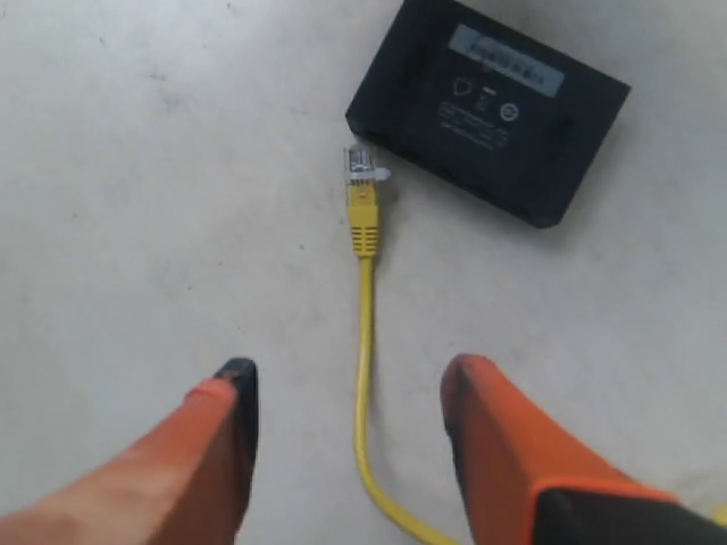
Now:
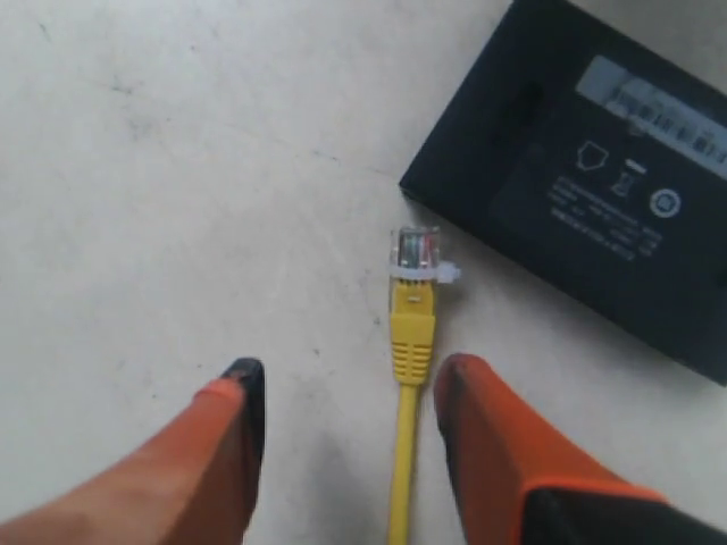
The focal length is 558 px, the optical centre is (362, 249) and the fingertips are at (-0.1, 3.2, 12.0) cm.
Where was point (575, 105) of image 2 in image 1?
[449, 56]
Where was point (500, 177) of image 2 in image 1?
[407, 105]
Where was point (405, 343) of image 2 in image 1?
[360, 227]
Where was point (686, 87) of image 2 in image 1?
[516, 40]
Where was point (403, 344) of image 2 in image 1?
[358, 228]
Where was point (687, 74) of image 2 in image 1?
[516, 32]
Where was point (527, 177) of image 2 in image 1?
[424, 103]
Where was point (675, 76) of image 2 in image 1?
[508, 34]
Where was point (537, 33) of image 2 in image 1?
[422, 13]
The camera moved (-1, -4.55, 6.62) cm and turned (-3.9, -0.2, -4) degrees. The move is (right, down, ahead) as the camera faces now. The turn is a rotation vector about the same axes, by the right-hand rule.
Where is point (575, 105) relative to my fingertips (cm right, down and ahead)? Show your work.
Same point in image 1: (449, 56)
Lens distortion: small
Without the rotation = (449, 56) rotated by (3.9, 0.2, 4) degrees = (468, 19)
Disparity in x = 468 - 575 = -107 px
Pixels from centre = 468 - 362 = 106 px
Depth = (focal length * move right - pixels from centre * move ahead) / disparity = (558 * (-1) - 106 * 6.62) / (-107) = (-558 - 701.72) / (-107) = -1259.72 / (-107) = 11.8 cm
Right of the camera = (x - centre x) * depth / focal length = (575 - 362) * 11.8 / 558 = 4.5 cm
Down from the camera = (y - centre y) * depth / focal length = (105 - 249) * 11.8 / 558 = -3.0 cm
Offset = (right, down, depth) - fingertips = (4.5, -3.0, 11.8) - (-0.1, 3.2, 12.0) = (4.6, -6.2, -0.2) cm
Would the fingertips close on that exact spot? no
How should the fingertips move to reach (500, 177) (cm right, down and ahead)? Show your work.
Same point in image 1: (407, 105)
Lens distortion: small
Without the rotation = (407, 105) rotated by (3.9, 0.2, 4) degrees = (421, 67)
Disparity in y = 67 - 177 = -110 px
Pixels from centre = 67 - 249 = -182 px
Depth = (focal length * move down - pixels from centre * move ahead) / disparity = (558 * (-4.55) - (-182) * 6.62) / (-110) = (-2538.9 - (-1204.84)) / (-110) = -1334.06 / (-110) = 12.1 cm
Right of the camera = (x - centre x) * depth / focal length = (500 - 362) * 12.1 / 558 = 3.0 cm
Down from the camera = (y - centre y) * depth / focal length = (177 - 249) * 12.1 / 558 = -1.6 cm
Offset = (right, down, depth) - fingertips = (3.0, -1.6, 12.1) - (-0.1, 3.2, 12.0) = (3.1, -4.8, 0.1) cm
Would the fingertips close on that exact spot? no
